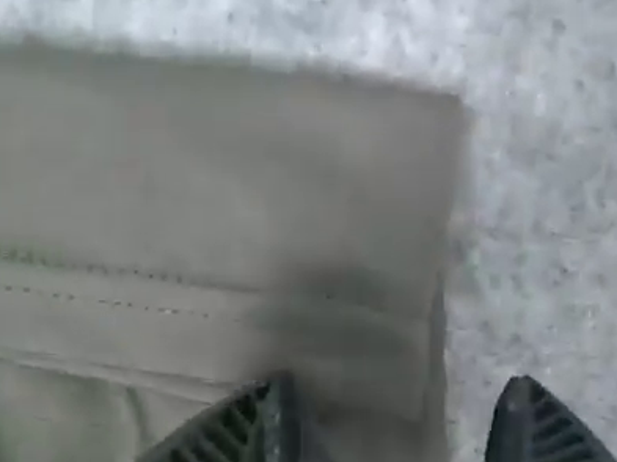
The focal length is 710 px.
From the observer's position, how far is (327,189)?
13.1cm

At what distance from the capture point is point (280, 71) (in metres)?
0.135

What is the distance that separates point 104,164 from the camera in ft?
0.421

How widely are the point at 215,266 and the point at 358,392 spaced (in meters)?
0.036

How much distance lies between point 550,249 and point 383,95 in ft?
0.148

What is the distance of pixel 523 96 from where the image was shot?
13.8 cm

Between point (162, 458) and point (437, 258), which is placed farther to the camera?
point (437, 258)

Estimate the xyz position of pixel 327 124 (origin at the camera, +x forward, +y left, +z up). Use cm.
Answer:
(13.0, -0.3, 1.9)

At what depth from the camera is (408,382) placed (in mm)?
134

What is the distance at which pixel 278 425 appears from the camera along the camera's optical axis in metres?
0.120

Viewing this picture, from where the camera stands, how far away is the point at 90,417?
5.27 inches

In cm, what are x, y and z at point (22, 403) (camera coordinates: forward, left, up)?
(13.3, 5.3, -3.2)

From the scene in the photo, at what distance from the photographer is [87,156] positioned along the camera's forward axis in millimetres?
128

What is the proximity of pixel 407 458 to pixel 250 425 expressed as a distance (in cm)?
3.8

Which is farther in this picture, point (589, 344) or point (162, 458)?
point (589, 344)

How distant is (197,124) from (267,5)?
0.027 metres

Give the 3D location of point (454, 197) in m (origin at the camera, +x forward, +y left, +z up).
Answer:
(0.140, -0.029, 0.007)

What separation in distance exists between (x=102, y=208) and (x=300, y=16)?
5.1 cm

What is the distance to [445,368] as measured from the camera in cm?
14.0

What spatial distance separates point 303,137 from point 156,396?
5.6 centimetres

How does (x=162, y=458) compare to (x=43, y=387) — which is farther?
(x=43, y=387)
